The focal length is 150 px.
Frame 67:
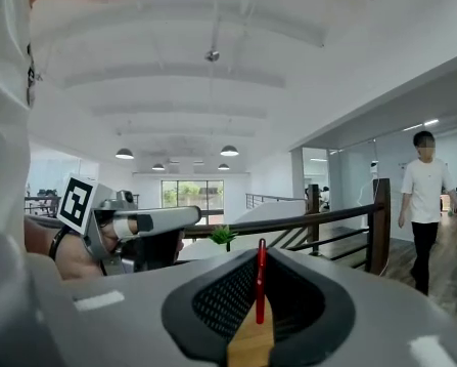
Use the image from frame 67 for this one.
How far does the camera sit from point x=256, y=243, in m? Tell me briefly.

Somewhere near 2.50 m.

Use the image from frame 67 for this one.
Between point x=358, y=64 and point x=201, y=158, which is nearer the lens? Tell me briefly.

The nearer one is point x=358, y=64.

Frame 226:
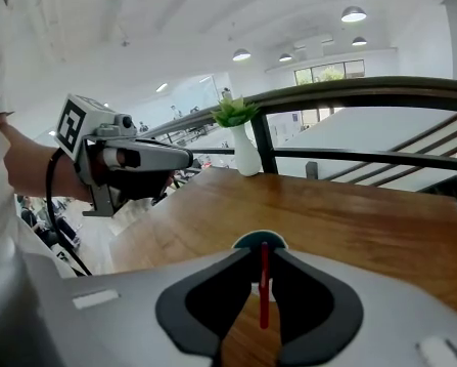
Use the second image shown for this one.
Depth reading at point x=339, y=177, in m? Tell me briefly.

Approximately 1.72 m.

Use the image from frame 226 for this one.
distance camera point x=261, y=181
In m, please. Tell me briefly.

I'd estimate 0.56 m.

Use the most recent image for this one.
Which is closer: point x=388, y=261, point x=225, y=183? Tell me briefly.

Point x=388, y=261, it seems.

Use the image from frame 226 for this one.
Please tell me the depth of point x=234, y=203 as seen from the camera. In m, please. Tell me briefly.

It's 0.51 m away.

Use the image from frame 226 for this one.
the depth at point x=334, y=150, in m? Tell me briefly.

Its depth is about 0.44 m.

